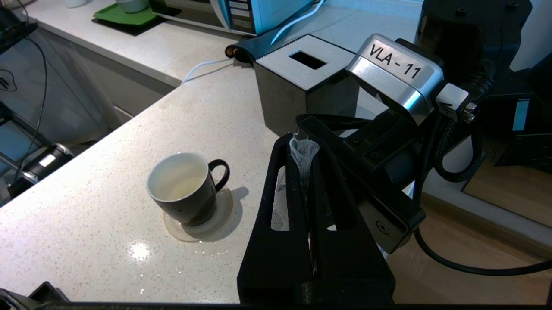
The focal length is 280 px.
(1) Quick check: width of the black cup? (in centimeters) A rough figure will do. Leave out the unit.
Solution: 10
(2) Depth of the black cup from the viewer? (in centimeters) A rough figure will do. Leave out the unit.
Solution: 41
